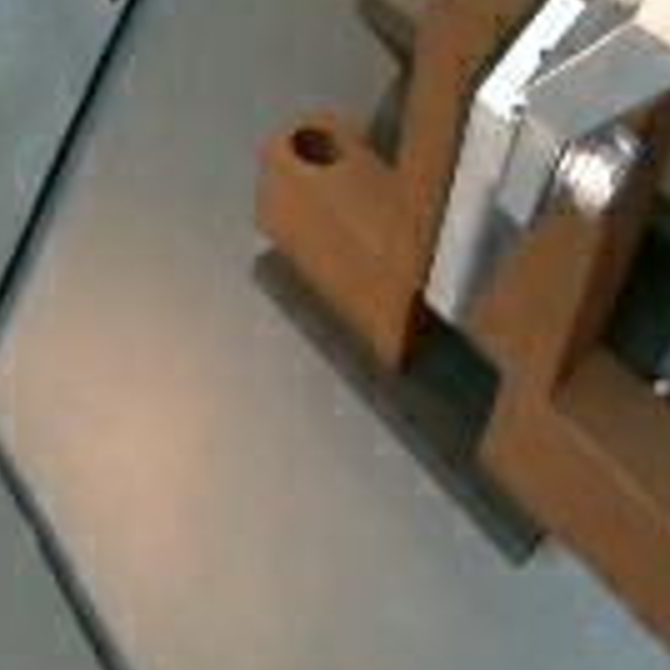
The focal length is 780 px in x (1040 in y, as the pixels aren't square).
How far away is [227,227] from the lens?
338 mm

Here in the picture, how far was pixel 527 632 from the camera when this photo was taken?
269 mm

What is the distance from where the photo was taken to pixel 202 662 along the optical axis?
322mm

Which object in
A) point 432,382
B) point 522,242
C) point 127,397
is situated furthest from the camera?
point 127,397

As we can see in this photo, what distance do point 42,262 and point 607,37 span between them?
0.34 metres

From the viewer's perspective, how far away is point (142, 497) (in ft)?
1.13

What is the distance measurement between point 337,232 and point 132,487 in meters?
0.15

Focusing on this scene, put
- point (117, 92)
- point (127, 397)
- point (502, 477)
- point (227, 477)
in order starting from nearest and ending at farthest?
point (502, 477)
point (227, 477)
point (127, 397)
point (117, 92)

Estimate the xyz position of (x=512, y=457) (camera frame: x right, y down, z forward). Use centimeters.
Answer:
(5.1, 2.7, 24.0)

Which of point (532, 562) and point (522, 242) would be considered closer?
point (522, 242)

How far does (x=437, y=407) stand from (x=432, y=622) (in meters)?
0.06

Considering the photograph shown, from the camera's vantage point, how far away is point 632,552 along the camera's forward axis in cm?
22.0

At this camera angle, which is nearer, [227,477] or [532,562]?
[532,562]

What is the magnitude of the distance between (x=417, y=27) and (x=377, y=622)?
0.16 meters

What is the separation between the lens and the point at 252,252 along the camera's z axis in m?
0.33

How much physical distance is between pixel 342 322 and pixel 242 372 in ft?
0.23

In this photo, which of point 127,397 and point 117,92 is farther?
point 117,92

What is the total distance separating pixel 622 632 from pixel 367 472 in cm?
9.2

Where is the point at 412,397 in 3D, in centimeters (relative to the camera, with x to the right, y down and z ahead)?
(2.5, 1.5, 26.1)

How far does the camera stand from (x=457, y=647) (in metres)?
0.28

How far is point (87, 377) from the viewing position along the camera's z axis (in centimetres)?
36.7

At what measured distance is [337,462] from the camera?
304 mm

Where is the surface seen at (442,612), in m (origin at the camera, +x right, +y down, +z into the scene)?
(0.036, 0.071, 0.281)
